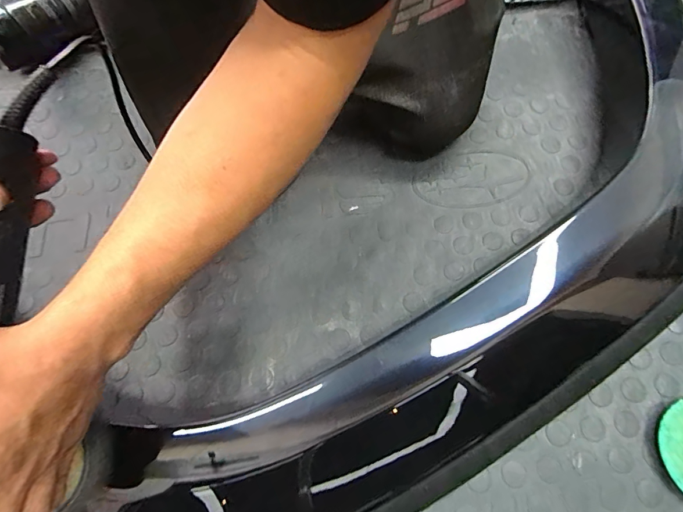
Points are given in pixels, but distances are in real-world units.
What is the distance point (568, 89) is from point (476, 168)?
0.178 meters

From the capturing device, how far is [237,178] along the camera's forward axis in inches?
9.56

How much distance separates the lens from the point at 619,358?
1.402 ft

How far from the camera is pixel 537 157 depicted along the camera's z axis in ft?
1.693

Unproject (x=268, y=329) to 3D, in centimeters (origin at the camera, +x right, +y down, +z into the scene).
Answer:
(-8.1, 8.2, 47.9)

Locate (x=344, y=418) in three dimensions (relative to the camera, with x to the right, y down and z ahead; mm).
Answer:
(9, 300, 780)

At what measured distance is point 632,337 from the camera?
1.427 ft

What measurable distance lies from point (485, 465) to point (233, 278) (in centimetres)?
34.2

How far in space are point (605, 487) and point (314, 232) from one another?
0.406 m

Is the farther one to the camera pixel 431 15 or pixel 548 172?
pixel 548 172

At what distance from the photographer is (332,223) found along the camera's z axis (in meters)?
0.520

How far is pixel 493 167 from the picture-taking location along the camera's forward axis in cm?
51.6

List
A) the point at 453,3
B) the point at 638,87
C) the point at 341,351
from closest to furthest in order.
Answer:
the point at 453,3 < the point at 341,351 < the point at 638,87

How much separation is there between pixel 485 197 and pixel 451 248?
0.274 feet

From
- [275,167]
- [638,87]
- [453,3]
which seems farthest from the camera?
[638,87]

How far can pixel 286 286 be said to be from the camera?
1.622ft

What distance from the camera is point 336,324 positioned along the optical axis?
471mm

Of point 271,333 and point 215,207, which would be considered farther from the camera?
point 271,333

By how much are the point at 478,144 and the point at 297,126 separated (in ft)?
1.212

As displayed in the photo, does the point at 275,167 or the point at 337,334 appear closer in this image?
the point at 275,167

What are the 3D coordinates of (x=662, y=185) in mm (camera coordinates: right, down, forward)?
(422, -93, 507)

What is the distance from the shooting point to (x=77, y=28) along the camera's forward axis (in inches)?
23.16

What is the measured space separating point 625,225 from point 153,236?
0.630m
